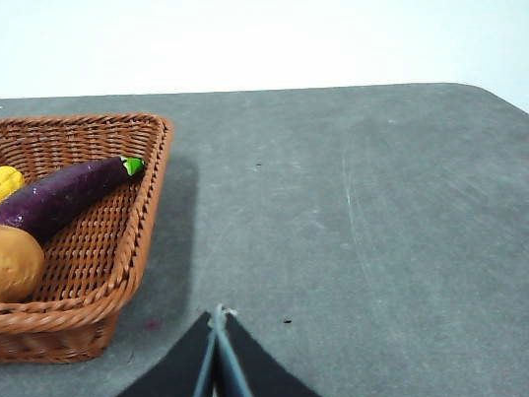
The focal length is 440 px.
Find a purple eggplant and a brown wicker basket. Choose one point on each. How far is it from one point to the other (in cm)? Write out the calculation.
Purple eggplant: at (46, 204), depth ~ 33.6 cm
Brown wicker basket: at (97, 256), depth ~ 33.8 cm
Difference across the image ~ 5.4 cm
Depth difference = 33.8 - 33.6 = 0.2 cm
Straight-line distance = sqrt(difference across the image**2 + depth difference**2) = sqrt(5.4**2 + 0.2**2) = 5.4 cm
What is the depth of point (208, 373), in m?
0.101
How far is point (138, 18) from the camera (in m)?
0.651
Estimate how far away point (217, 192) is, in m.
0.443
